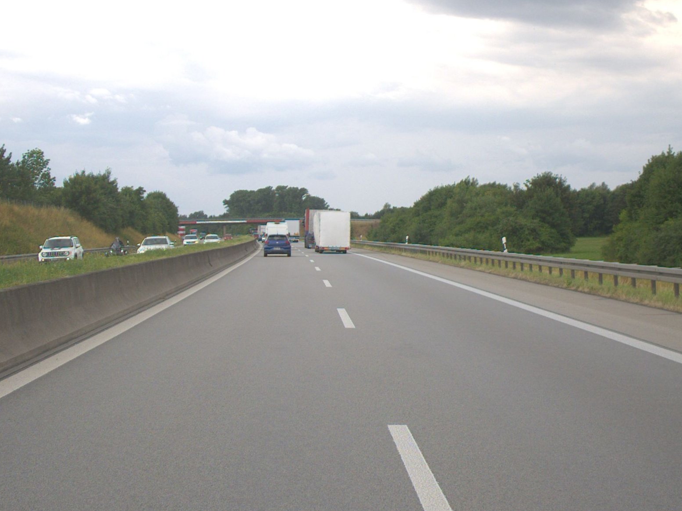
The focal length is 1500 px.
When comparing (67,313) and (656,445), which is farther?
(67,313)

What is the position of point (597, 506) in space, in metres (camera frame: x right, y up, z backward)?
(1.39, -1.36, -8.19)

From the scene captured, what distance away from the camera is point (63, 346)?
62.9 feet

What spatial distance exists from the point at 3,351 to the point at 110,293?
9.01 meters

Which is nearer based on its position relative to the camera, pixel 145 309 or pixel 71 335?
pixel 71 335

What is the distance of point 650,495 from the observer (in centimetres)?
861

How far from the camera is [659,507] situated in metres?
8.22

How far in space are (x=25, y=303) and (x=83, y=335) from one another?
2.95 m

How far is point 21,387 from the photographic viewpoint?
14275mm

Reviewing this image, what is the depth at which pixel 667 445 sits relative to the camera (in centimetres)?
1064

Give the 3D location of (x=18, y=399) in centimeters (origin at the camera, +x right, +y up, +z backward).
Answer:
(-286, -127, -1329)

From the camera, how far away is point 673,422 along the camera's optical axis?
1185 centimetres

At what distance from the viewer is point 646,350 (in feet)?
61.7

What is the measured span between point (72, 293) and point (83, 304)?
894mm

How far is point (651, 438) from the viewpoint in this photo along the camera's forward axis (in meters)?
11.0

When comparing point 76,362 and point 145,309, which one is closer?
point 76,362

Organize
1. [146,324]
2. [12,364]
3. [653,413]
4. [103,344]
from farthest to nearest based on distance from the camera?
[146,324]
[103,344]
[12,364]
[653,413]

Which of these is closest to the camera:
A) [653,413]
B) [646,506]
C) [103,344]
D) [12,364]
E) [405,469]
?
[646,506]

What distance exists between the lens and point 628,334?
70.7ft

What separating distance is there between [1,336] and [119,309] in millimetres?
8855

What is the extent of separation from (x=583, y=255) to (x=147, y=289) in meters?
17.5

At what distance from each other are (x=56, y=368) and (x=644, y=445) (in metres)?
7.63

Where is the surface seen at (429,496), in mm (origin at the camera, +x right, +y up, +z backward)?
(501, -1360, -8537)
